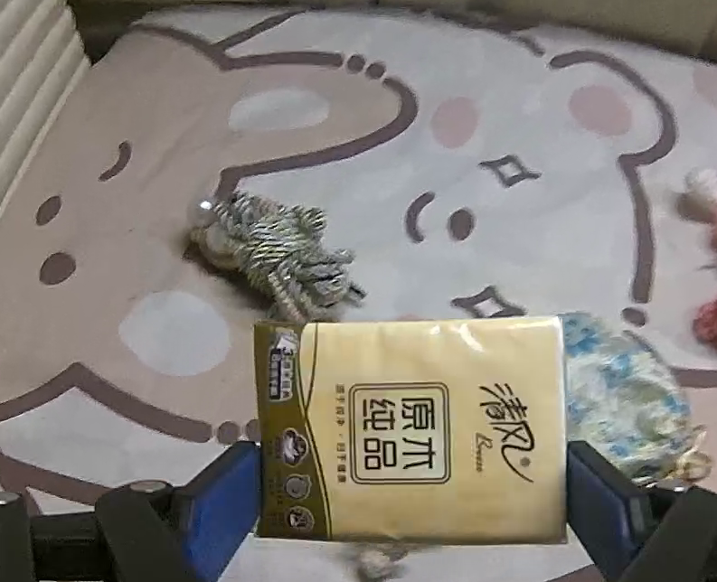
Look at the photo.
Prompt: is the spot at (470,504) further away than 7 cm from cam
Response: Yes.

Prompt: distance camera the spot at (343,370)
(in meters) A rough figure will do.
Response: Around 0.13 m.

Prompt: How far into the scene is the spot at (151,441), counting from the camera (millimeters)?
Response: Around 306 mm.

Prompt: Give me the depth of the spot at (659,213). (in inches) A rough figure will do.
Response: Around 15 in.

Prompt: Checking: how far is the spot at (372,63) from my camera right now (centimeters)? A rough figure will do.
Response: Around 44 cm.

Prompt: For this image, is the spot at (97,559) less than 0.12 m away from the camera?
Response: Yes.

